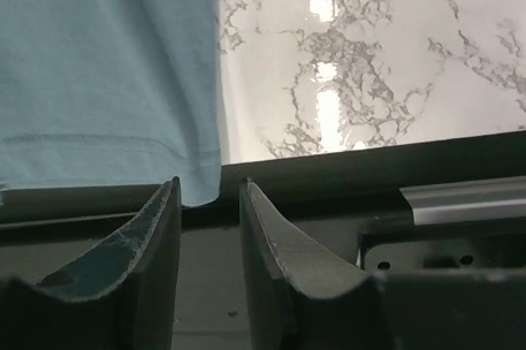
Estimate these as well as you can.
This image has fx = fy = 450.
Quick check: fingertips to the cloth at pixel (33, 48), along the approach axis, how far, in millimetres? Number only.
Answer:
79
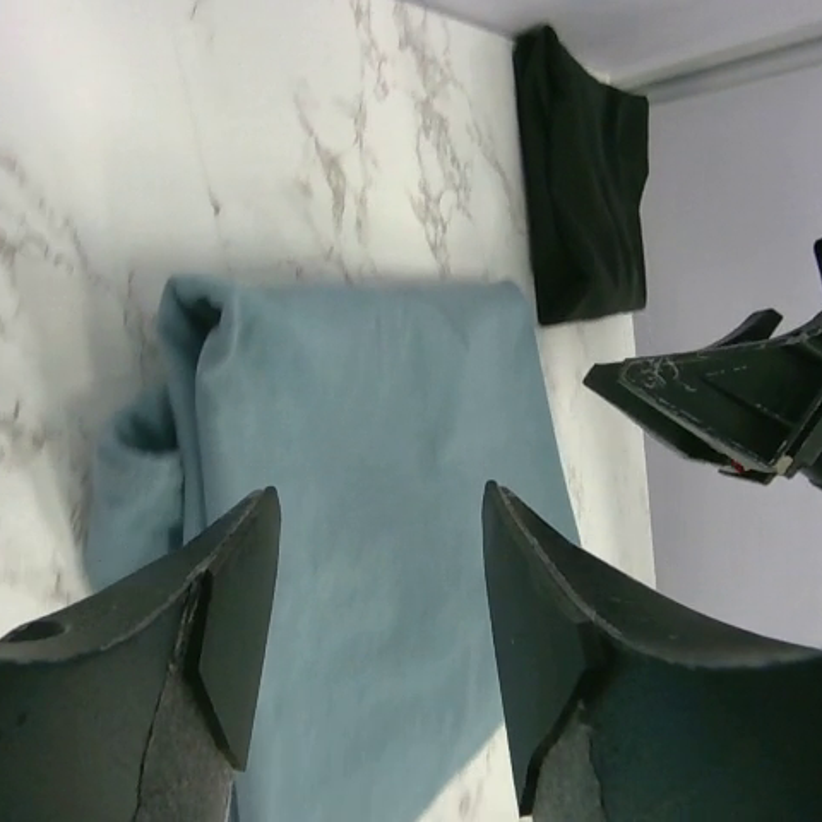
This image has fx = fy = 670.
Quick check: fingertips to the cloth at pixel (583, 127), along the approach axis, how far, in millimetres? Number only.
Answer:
374
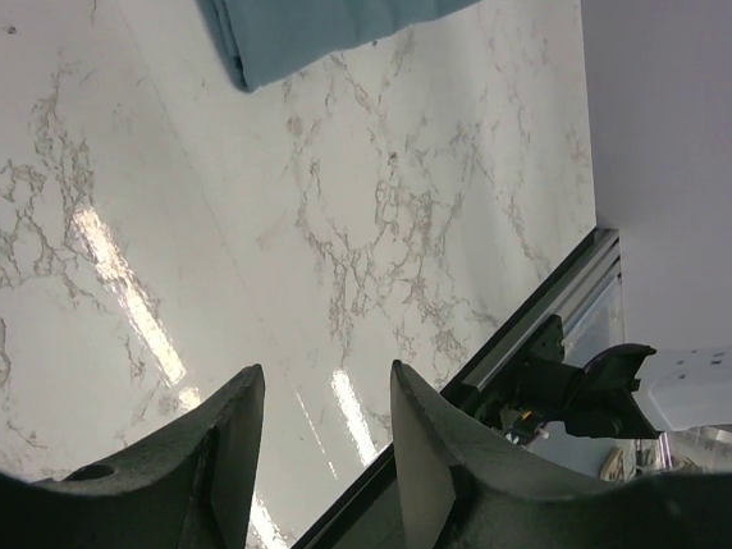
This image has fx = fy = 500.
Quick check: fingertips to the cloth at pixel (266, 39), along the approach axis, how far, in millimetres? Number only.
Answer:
227
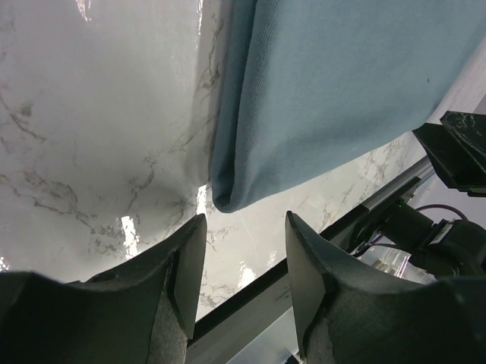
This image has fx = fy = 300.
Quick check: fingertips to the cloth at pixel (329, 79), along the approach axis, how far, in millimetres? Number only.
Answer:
45
